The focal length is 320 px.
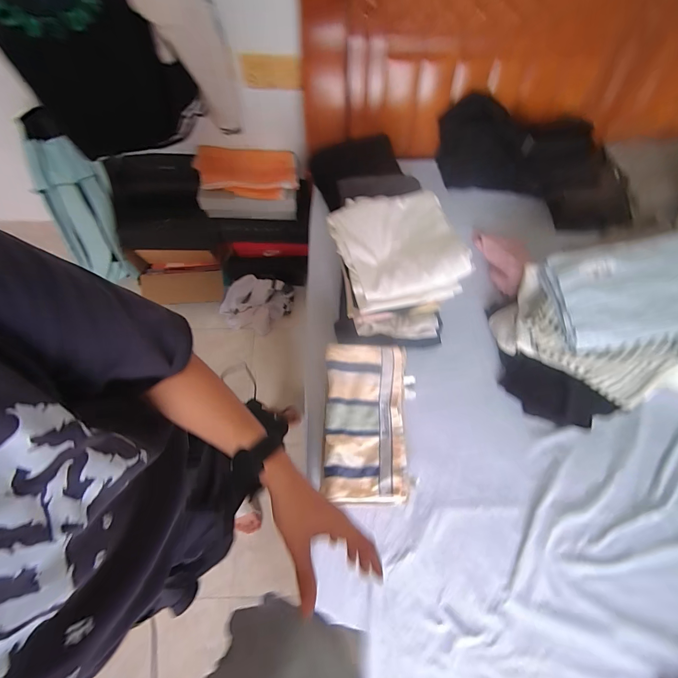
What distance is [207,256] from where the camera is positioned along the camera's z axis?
1379 millimetres

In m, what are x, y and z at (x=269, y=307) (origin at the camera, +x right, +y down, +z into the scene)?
(-0.308, -0.142, 1.431)

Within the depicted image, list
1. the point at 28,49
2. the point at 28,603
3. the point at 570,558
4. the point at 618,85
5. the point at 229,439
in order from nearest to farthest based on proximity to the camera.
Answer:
the point at 28,603 → the point at 229,439 → the point at 570,558 → the point at 28,49 → the point at 618,85

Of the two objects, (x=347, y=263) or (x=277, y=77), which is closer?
(x=347, y=263)

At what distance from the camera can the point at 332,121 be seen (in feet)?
3.437

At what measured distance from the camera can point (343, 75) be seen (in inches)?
34.88

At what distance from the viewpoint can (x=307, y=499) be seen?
34.1 centimetres

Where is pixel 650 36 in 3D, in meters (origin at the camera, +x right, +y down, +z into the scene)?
(0.775, -0.754, 0.798)

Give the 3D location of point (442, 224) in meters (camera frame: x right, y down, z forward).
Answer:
(0.228, -0.254, 0.709)

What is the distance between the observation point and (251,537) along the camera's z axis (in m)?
1.170

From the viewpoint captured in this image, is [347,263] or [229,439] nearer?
[229,439]

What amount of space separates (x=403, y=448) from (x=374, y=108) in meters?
0.992

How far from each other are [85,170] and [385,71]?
3.126 ft

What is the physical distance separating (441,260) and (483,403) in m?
0.365

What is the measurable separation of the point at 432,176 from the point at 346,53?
0.389 m

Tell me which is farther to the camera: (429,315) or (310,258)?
(310,258)

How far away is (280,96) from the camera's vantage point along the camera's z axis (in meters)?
0.953

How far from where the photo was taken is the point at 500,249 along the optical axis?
90.0 centimetres

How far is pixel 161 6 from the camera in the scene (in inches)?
24.11

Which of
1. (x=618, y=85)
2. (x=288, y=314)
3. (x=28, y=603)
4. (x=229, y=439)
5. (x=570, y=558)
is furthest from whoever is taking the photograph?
(x=288, y=314)

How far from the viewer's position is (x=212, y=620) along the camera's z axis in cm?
107.3

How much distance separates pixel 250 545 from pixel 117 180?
1373 mm

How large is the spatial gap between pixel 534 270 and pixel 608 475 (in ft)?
1.620
